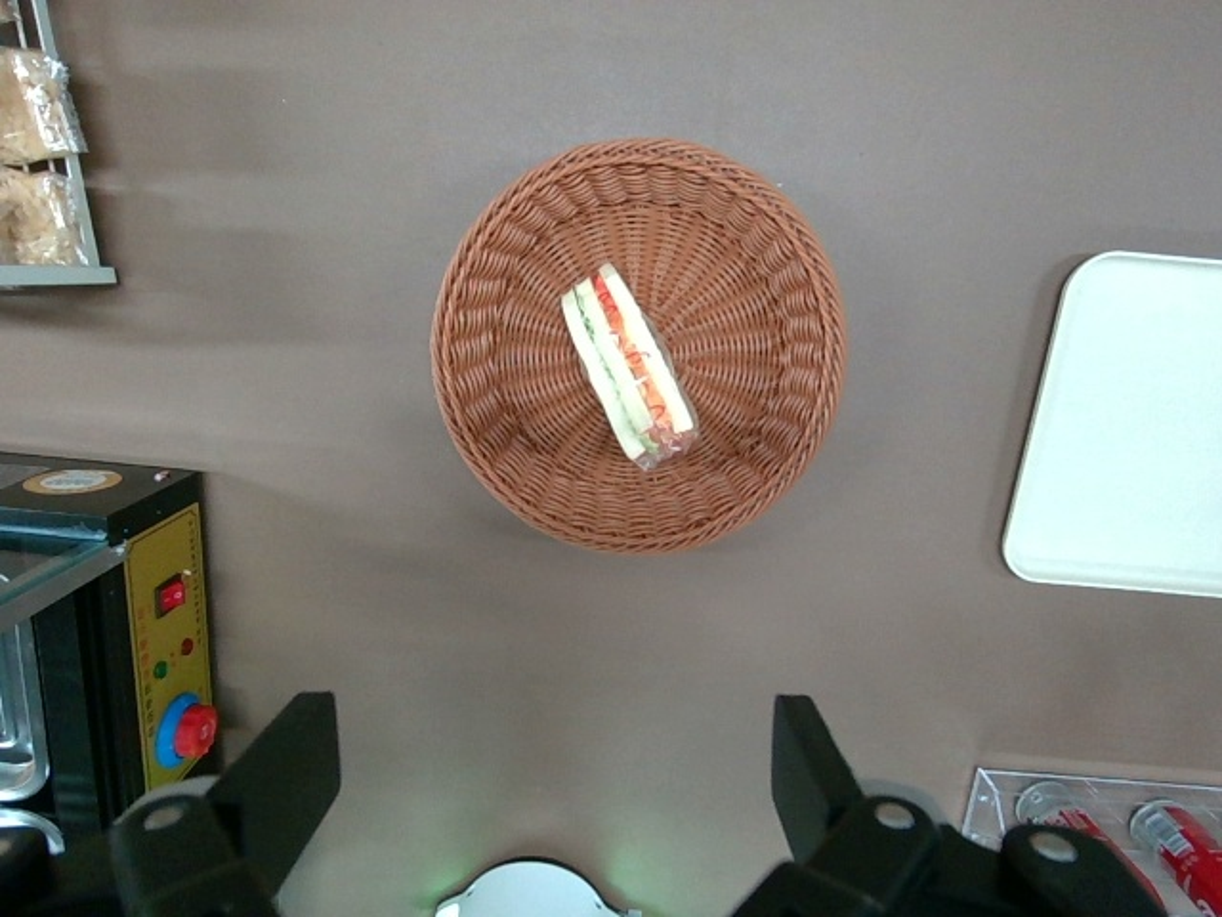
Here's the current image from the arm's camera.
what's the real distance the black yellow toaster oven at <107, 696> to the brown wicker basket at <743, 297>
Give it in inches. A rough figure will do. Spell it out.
Twenty-one inches
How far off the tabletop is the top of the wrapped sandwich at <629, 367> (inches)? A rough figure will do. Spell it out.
Five inches
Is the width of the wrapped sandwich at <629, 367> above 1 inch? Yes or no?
Yes
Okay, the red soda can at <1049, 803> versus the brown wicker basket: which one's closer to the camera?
The brown wicker basket
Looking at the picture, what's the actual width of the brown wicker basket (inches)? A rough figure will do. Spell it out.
Eleven inches
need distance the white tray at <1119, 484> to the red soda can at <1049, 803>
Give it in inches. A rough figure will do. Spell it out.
Twelve inches
